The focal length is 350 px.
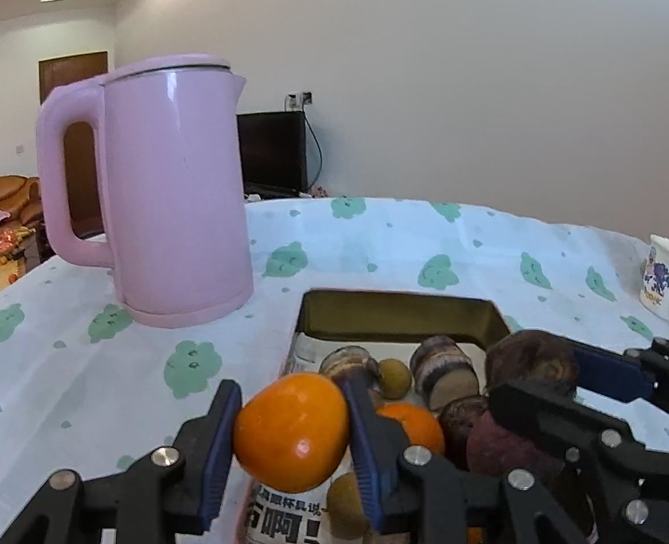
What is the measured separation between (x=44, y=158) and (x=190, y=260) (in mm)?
157

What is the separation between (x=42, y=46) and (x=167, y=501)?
4622 millimetres

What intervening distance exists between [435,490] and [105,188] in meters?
0.300

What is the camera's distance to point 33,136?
8.415 ft

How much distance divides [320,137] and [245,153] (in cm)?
48.4

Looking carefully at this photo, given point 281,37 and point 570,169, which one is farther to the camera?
point 281,37

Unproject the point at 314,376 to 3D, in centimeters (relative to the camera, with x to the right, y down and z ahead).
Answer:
(-0.6, 3.2, 10.5)

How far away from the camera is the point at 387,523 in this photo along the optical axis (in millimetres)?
62

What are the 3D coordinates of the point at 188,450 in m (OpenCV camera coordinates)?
(-0.036, 0.045, 0.074)

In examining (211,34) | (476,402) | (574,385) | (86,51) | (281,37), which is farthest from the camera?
(86,51)

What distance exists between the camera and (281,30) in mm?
1674

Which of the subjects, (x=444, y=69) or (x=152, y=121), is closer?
(x=152, y=121)

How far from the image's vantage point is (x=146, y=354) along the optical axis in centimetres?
24.3

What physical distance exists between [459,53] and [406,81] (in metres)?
0.290

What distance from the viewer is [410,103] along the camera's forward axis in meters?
1.434

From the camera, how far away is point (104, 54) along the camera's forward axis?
292.2cm

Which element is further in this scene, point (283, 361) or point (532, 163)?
point (532, 163)

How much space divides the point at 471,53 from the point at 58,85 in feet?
13.247

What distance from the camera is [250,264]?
1.121ft

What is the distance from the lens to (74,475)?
0.054m

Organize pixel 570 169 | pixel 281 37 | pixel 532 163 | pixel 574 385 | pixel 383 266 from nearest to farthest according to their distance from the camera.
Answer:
pixel 574 385 → pixel 383 266 → pixel 570 169 → pixel 532 163 → pixel 281 37

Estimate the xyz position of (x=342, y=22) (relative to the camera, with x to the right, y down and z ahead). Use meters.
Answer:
(0.082, -1.263, 1.453)

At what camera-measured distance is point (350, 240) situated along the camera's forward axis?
41.8 centimetres
